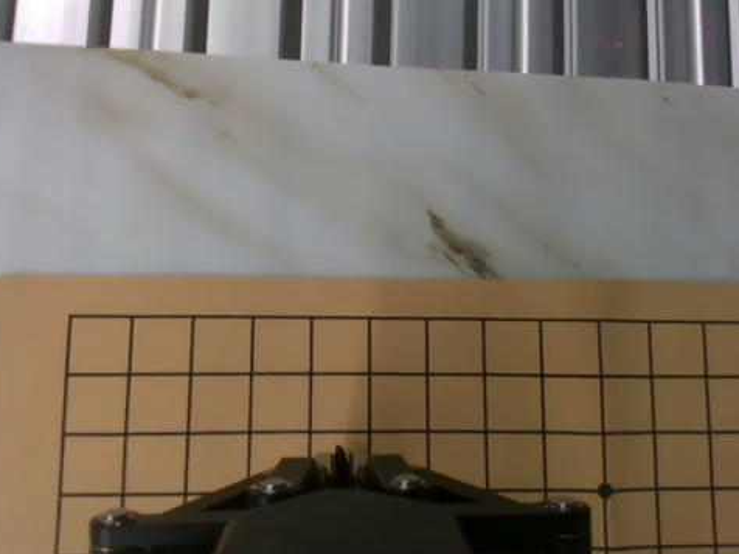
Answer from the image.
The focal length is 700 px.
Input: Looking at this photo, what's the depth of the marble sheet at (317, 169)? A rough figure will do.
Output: 290 mm
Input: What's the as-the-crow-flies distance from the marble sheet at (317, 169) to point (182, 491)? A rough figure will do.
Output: 138 mm
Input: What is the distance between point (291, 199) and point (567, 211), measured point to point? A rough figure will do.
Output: 117 mm
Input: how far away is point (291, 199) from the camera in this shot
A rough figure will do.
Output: 287 mm
